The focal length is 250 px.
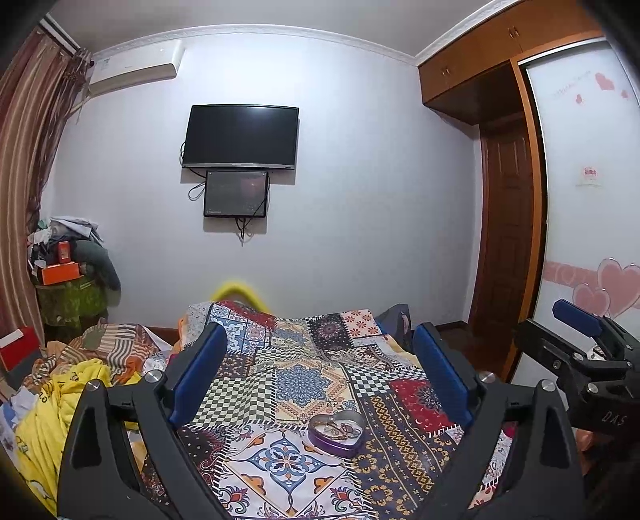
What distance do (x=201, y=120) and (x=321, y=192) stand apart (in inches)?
36.80

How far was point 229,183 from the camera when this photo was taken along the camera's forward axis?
135.8 cm

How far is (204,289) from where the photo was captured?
58.21 inches

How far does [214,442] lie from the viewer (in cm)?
29.5

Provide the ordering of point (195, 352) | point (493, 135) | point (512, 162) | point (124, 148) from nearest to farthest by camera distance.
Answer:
point (195, 352) < point (124, 148) < point (512, 162) < point (493, 135)

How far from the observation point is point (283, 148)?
55.42 inches

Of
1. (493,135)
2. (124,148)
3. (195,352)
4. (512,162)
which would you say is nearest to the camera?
(195,352)

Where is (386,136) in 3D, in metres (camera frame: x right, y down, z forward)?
(0.488, -0.901, 1.630)

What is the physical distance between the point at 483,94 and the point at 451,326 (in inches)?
81.55

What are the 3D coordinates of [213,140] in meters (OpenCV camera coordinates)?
(-0.659, -0.721, 1.285)

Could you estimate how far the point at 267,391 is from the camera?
0.459m

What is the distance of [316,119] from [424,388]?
162.6 cm

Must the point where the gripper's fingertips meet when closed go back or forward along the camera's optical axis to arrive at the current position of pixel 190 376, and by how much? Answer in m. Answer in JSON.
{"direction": "back", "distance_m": 0.050}

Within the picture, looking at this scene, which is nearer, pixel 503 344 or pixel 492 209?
pixel 503 344

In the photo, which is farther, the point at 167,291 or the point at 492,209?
the point at 492,209

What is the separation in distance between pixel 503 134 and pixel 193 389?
8.010 feet

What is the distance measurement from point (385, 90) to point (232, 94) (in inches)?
45.68

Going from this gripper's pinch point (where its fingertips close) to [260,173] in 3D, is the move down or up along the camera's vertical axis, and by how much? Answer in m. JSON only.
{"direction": "up", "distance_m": 0.545}

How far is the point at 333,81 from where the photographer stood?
4.804 ft

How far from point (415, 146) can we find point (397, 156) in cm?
21.7

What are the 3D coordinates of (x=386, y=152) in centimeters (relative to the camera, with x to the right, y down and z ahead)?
(48.1, -77.5, 164.8)

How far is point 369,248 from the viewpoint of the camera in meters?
1.729

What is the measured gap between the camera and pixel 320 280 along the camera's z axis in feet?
5.485

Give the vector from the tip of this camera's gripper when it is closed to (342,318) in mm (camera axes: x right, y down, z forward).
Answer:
(90, 212, 852)

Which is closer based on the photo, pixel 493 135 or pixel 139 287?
pixel 139 287

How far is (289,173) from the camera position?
151.1 cm

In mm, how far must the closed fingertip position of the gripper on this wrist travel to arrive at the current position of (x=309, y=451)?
327
